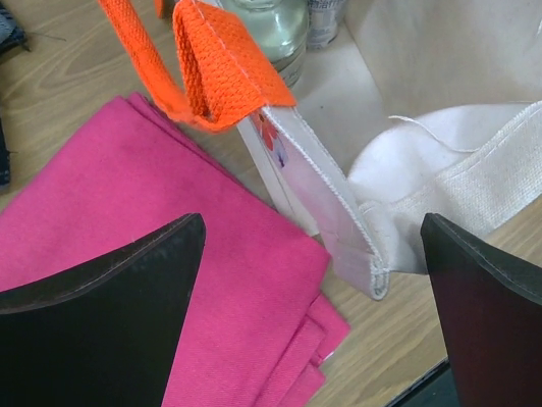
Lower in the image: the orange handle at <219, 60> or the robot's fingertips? the robot's fingertips
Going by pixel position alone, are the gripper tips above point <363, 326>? yes
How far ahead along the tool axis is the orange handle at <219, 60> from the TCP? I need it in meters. 0.014
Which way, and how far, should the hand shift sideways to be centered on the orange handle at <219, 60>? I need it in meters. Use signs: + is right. -0.024
